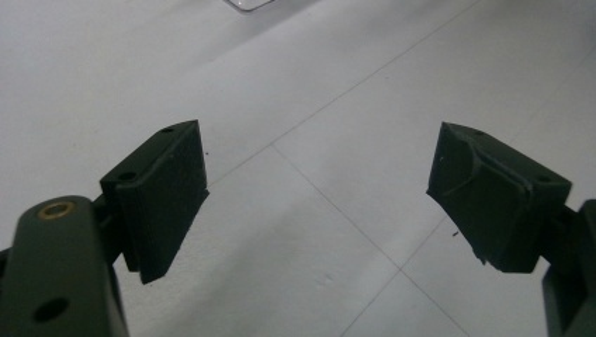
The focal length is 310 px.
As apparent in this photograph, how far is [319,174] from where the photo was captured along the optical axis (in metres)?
0.16

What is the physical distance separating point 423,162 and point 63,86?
219mm

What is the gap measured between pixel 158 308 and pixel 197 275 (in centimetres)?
1.9

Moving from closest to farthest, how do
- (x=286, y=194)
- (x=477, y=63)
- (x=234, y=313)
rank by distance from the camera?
(x=234, y=313) < (x=286, y=194) < (x=477, y=63)

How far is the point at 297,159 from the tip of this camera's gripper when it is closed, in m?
0.06

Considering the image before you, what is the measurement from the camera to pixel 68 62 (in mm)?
195

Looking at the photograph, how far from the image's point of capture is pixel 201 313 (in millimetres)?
125

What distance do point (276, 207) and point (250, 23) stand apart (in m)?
0.15

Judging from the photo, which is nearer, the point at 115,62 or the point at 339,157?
the point at 339,157

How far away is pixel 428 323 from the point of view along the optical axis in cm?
12.8

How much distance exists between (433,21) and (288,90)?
14.0 cm

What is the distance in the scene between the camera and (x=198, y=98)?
0.19 meters

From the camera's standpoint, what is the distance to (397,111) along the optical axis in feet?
0.62

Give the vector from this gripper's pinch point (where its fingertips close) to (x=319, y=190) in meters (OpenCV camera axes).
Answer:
(0.006, 0.016, 0.051)

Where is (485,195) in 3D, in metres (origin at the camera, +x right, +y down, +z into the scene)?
(0.040, 0.006, 0.065)

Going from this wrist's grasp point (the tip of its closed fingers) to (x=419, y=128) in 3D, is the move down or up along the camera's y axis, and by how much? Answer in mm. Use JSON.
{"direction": "up", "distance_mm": 20}

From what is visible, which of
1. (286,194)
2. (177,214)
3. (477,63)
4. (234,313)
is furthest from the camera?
(477,63)

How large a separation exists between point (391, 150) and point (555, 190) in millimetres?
120

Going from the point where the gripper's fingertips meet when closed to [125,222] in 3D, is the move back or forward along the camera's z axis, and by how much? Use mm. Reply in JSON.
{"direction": "back", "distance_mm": 33}

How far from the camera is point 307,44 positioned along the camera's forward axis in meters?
0.22

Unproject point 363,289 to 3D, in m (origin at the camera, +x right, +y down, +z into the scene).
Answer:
(0.029, 0.053, 0.134)

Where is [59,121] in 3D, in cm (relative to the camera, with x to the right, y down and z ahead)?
(-13.5, -2.7, 17.1)

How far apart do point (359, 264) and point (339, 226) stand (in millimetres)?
20

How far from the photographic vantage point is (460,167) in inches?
2.87

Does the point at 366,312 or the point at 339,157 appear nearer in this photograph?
the point at 366,312

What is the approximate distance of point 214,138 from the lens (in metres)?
0.17
